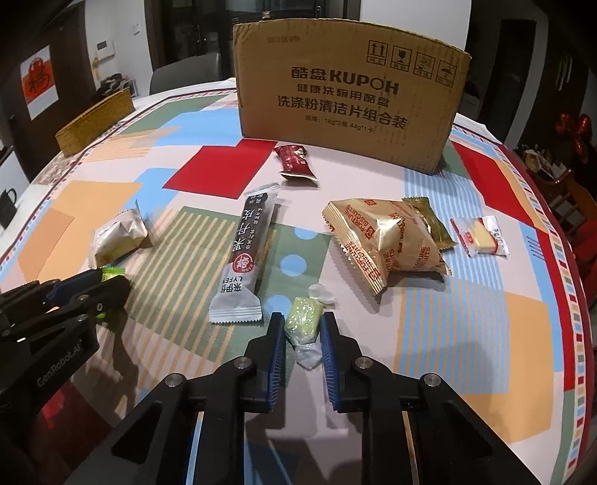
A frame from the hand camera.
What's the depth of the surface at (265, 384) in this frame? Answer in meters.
0.067 m
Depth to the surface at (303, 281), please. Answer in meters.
0.144 m
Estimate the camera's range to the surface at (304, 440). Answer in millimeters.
89 mm
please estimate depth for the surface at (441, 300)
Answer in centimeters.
13.5 cm
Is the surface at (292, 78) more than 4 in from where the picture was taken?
yes
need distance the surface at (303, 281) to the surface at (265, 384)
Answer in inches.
3.2 in
